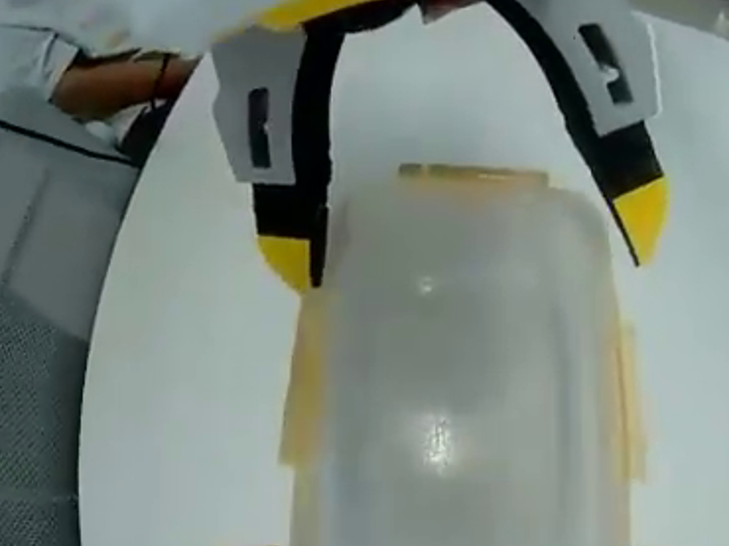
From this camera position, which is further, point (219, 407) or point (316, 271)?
point (219, 407)

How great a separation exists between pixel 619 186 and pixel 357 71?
0.961 ft

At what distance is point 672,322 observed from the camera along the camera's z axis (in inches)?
7.28

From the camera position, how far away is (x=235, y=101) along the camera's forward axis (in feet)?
0.38

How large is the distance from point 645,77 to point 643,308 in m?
0.15

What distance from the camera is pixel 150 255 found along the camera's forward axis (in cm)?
27.6

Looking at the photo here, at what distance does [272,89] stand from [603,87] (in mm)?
91

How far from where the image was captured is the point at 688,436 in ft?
0.50

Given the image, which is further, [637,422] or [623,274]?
[623,274]

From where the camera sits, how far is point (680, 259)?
0.670 feet

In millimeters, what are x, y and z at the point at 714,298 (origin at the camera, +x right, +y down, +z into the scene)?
(209, 5, 187)

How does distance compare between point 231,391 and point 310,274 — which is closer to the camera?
point 310,274

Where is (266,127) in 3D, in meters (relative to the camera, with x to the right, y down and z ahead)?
(-0.032, -0.046, 0.123)

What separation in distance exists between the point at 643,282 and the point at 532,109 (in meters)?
0.16

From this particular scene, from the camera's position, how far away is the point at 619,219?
0.12 m

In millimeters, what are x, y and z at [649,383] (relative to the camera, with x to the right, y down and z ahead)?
(145, 52, 171)

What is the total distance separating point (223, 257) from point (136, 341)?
0.260 ft

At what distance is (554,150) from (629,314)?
0.425 feet

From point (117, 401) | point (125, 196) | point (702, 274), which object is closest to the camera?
point (702, 274)

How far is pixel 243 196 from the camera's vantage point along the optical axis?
0.929 ft

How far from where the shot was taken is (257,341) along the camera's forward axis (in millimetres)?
223

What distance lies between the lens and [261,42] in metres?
0.10

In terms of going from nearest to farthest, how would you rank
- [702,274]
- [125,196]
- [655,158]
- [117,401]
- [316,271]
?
[655,158] → [316,271] → [702,274] → [117,401] → [125,196]
